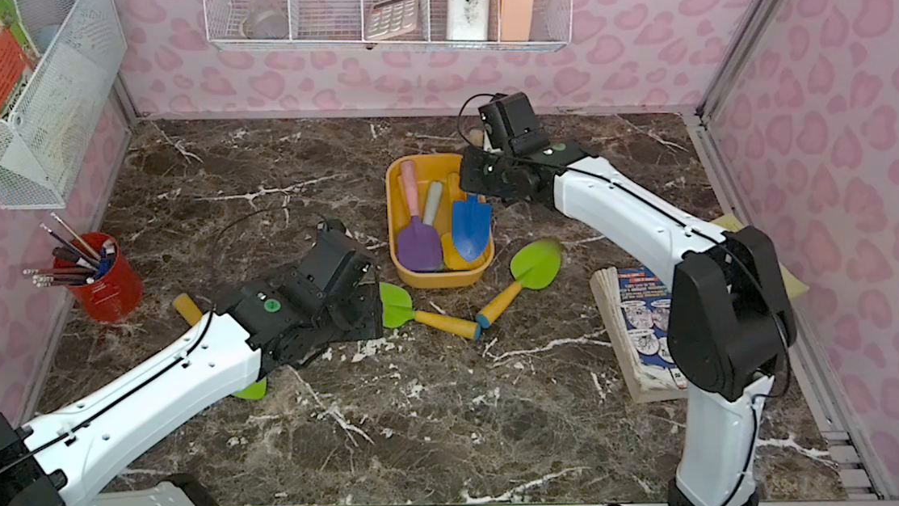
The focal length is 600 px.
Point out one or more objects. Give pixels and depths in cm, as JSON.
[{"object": "purple shovel pink handle", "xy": [420, 247], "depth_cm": 101.6}, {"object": "green shovel yellow handle", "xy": [535, 264], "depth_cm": 101.3}, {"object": "red pen cup", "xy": [107, 285], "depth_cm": 88.5}, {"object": "small calculator on shelf", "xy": [396, 14], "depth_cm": 96.0}]
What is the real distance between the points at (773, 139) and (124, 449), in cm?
112.0
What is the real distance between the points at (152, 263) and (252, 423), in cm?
33.5
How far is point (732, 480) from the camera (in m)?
0.609
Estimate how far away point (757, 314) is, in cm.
53.7
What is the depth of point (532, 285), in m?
0.981
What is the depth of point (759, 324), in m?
0.531
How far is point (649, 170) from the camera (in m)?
1.139
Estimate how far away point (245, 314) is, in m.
0.555
